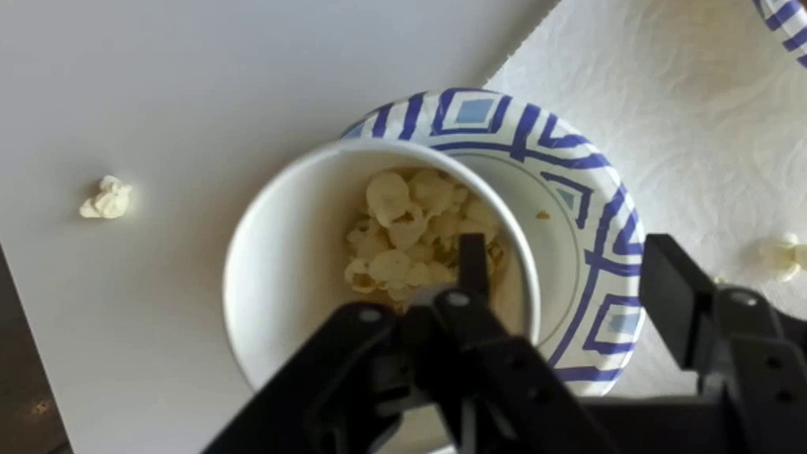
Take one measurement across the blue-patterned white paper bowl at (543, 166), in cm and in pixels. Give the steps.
True size ≈ 12.6 cm
Edge pixels: (425, 93), (639, 331)
Size in the image = √((639 - 425)² + (331 - 93)²) = 320 px
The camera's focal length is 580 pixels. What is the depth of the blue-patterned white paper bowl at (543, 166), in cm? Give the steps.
Distance from the camera = focal length · true size / size in the image = 580 · 12.6 / 320 = 22.8 cm
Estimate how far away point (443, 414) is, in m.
0.12
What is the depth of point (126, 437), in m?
0.31
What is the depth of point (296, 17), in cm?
26.8
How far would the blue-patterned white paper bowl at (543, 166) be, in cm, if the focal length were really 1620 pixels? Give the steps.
Distance from the camera = focal length · true size / size in the image = 1620 · 12.6 / 320 = 63.8 cm
